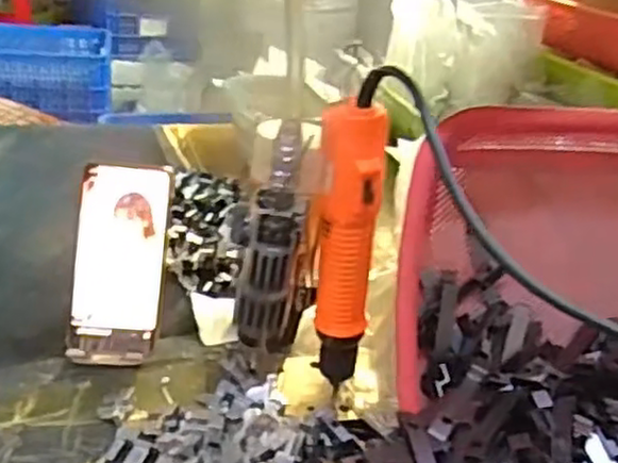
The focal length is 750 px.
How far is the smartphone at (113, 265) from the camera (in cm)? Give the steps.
Edges: (128, 167), (108, 366)
Real size parallel to the image plane ≈ 17.4 cm
Size in the image = √((128 − 108)² + (366 − 167)²) = 200 px
Depth = focal length × real size / size in the image = 750 × 17.4 / 200 = 65.2 cm
